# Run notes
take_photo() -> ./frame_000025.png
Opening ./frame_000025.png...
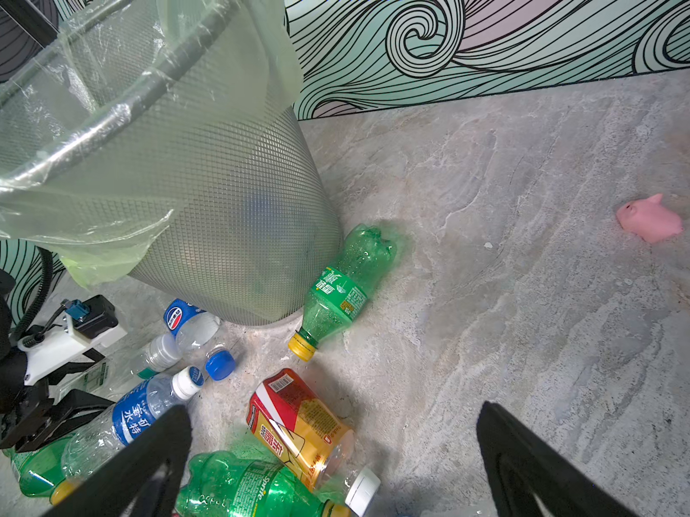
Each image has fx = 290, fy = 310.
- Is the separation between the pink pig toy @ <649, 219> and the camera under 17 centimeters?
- no
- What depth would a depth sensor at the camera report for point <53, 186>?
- 14.8 centimeters
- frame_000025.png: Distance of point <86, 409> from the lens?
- 32.3 centimeters
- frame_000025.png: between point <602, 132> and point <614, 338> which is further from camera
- point <602, 132>
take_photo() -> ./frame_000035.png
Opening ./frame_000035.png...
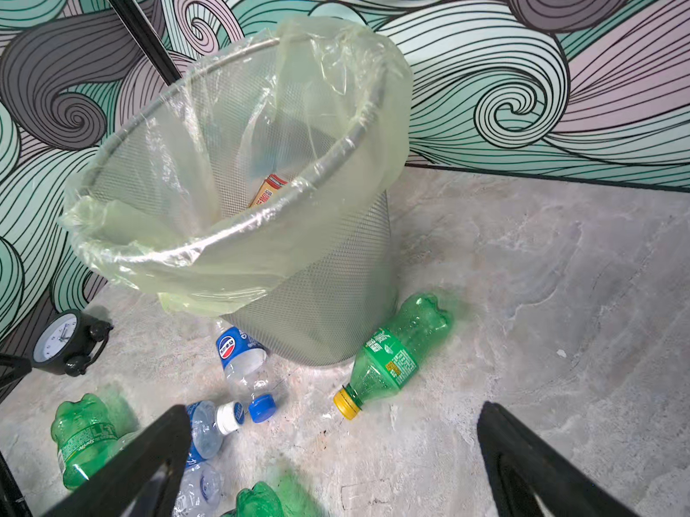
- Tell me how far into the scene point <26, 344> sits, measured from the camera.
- 56.0 centimeters
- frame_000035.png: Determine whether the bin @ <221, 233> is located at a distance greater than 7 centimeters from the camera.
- yes
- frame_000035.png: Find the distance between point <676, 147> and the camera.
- 38.8 centimeters
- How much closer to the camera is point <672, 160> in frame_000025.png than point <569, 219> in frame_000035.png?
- 8.3 centimeters
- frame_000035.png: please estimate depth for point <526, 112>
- 43.3 centimeters
